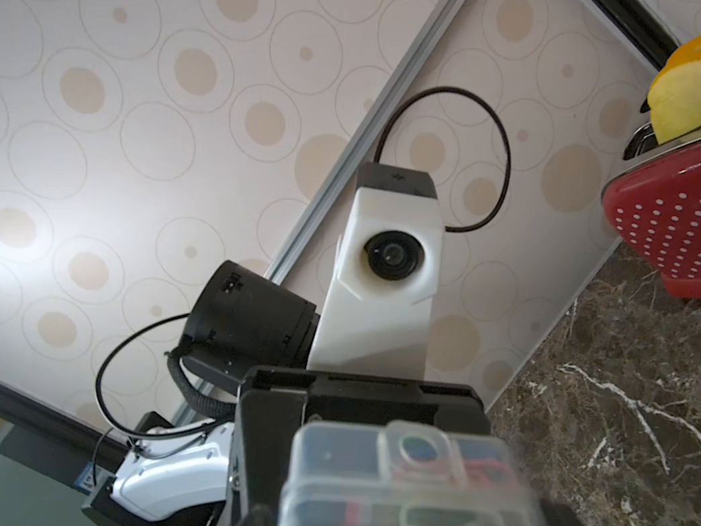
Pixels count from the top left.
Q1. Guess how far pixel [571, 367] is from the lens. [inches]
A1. 24.5 inches

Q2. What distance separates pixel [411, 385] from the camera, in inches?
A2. 7.2 inches

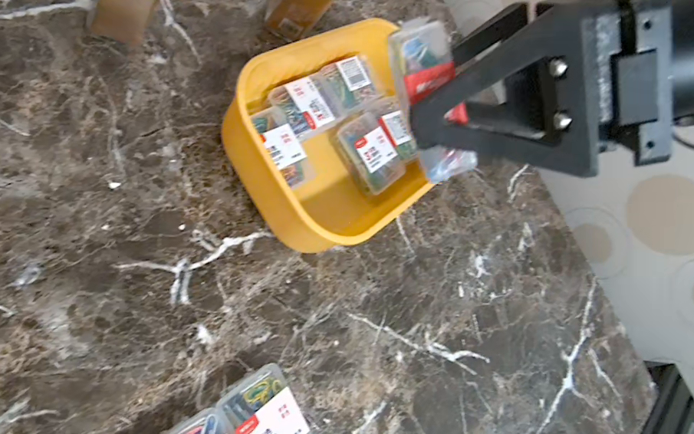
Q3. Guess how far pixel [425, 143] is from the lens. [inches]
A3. 9.1 inches

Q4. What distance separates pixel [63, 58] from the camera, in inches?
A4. 14.8 inches

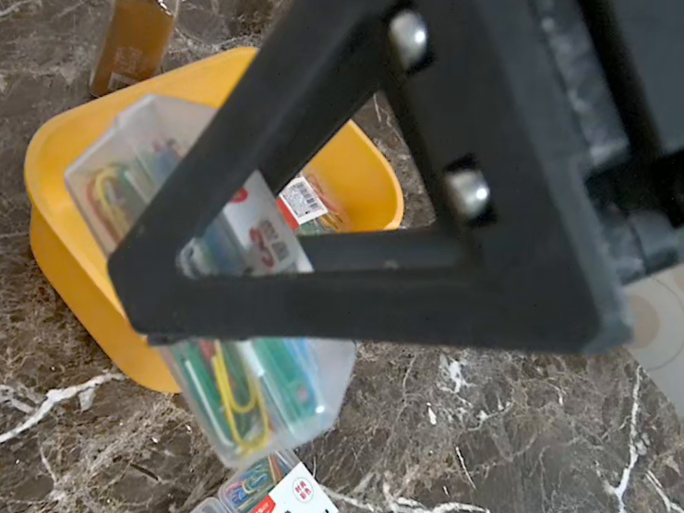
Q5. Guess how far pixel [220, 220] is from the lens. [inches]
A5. 4.5 inches

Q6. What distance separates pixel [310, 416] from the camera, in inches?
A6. 4.7 inches

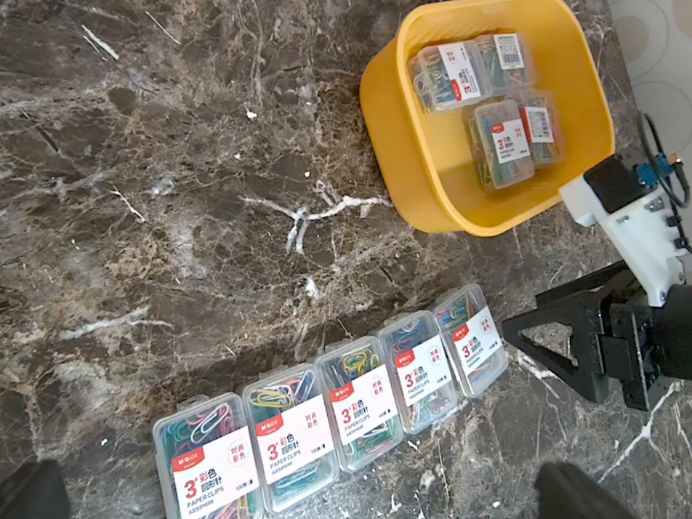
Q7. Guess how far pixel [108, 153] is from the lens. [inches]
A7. 10.8 inches

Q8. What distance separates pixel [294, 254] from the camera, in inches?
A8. 13.5 inches

